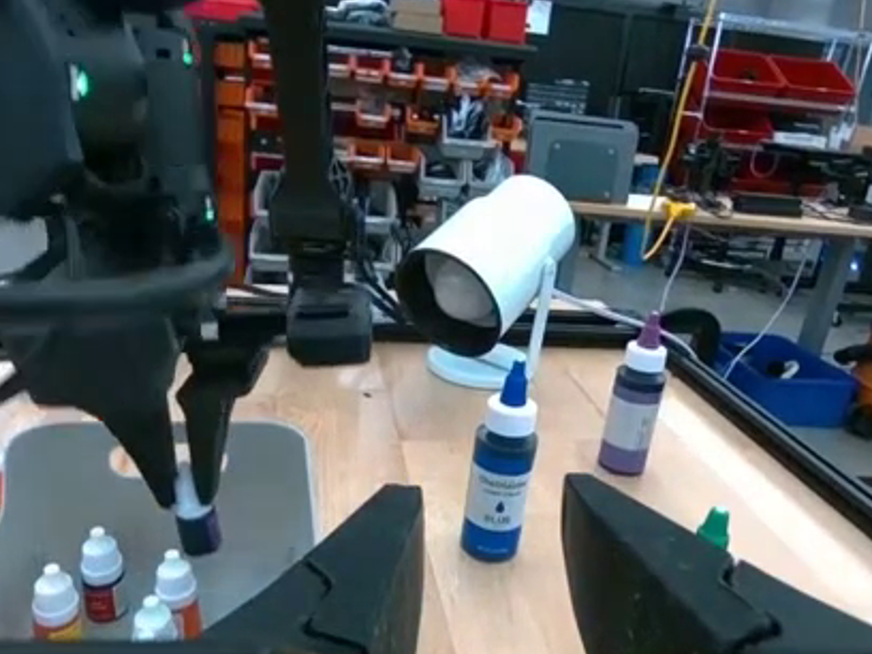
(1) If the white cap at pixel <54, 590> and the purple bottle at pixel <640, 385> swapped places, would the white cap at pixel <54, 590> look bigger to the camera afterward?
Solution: no
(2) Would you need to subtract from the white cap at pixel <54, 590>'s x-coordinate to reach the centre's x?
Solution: no
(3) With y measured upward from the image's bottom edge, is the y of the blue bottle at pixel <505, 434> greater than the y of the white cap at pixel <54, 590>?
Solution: yes
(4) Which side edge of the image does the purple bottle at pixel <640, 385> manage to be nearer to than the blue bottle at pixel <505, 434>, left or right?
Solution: right
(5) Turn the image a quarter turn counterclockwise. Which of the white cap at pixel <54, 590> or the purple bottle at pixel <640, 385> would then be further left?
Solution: the purple bottle
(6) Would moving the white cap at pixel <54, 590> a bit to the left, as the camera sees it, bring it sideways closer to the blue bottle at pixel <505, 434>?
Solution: no
